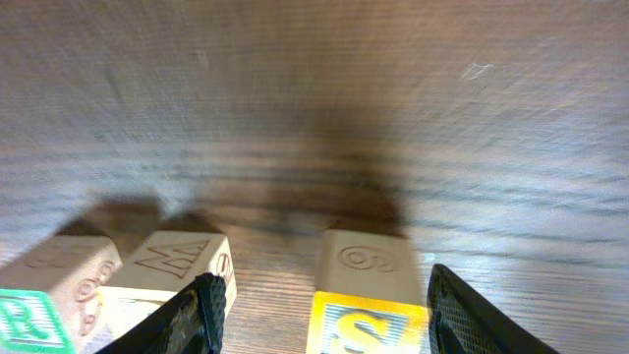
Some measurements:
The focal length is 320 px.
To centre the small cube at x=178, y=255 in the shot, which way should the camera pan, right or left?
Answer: left
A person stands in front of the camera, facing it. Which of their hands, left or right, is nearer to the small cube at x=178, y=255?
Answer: right
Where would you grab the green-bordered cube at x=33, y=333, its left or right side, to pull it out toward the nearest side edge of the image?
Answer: left
